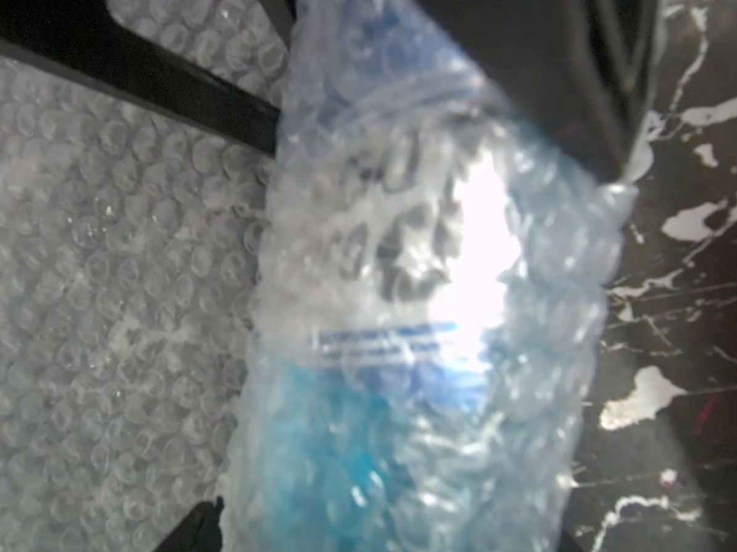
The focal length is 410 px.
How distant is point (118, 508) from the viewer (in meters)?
0.133

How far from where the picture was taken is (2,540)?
0.143m

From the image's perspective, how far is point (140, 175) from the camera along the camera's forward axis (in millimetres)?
130

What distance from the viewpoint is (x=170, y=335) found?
0.421ft

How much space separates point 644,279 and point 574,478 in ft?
0.166

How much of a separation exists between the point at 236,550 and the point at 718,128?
5.36 inches

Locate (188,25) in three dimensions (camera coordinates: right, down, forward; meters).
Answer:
(-0.054, -0.070, 0.126)

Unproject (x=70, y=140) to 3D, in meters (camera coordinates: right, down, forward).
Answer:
(-0.097, -0.041, 0.136)

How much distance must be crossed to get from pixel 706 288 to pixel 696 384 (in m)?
0.022

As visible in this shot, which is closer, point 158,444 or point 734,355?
point 734,355

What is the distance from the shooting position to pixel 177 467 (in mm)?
128

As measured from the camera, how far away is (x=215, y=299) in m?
0.125

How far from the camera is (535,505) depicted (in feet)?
0.221

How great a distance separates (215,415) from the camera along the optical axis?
12.5 centimetres

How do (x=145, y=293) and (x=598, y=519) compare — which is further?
(x=145, y=293)

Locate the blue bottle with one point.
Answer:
(408,313)

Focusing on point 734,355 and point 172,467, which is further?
point 172,467
